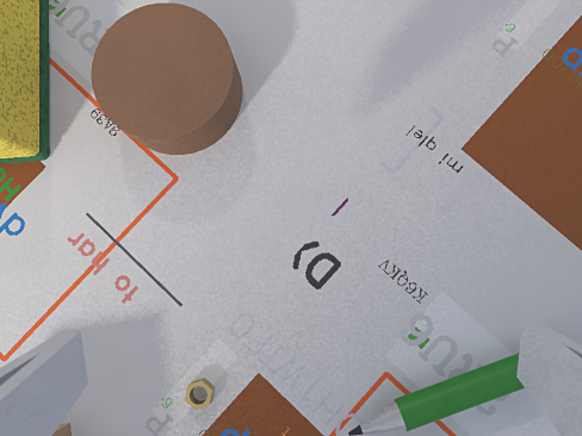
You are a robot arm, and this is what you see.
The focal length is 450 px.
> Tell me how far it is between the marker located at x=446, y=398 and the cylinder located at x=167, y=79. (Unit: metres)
0.154 metres
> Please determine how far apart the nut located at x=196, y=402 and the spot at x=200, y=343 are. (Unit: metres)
0.021 metres
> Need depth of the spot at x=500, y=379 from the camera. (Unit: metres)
0.157 metres
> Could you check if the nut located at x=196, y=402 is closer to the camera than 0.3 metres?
yes
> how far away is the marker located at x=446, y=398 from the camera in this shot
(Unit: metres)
0.157 metres
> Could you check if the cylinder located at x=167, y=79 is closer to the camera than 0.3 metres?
yes
